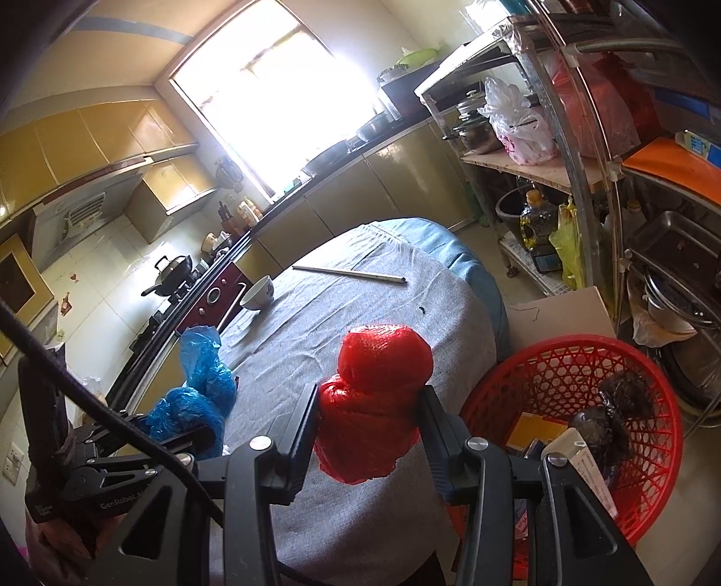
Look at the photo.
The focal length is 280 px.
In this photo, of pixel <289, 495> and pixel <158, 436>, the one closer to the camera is pixel <289, 495>.
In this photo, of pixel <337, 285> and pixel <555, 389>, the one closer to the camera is pixel <555, 389>.
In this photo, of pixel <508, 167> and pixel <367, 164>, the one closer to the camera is pixel <508, 167>.
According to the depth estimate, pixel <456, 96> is 117.2 centimeters from the camera.
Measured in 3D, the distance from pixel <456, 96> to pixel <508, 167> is 114.4 centimeters.
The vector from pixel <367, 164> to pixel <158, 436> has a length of 158.2 centimeters.
